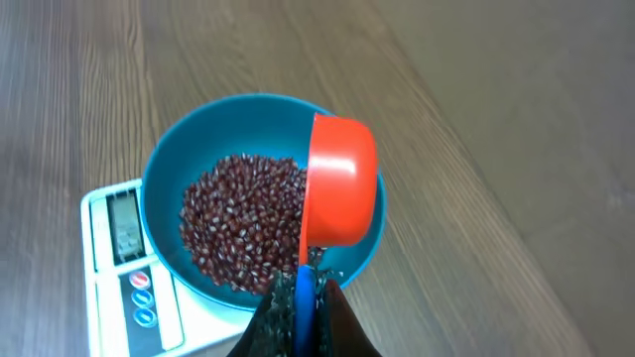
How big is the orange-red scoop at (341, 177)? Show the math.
True size: about 5.5 cm
Edges: (334, 245), (348, 119)
Apparent size = sqrt((348 - 334)^2 + (245 - 119)^2) = 127 px
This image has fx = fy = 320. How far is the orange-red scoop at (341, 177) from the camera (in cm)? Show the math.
Distance = focal length * true size / apparent size = 320 * 5.5 / 127 = 13.9 cm
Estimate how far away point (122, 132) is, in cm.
33.4
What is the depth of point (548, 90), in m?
0.323
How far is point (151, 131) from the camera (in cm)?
34.2
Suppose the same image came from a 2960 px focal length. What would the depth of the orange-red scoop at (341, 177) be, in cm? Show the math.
Distance = focal length * true size / apparent size = 2960 * 5.5 / 127 = 128.2 cm
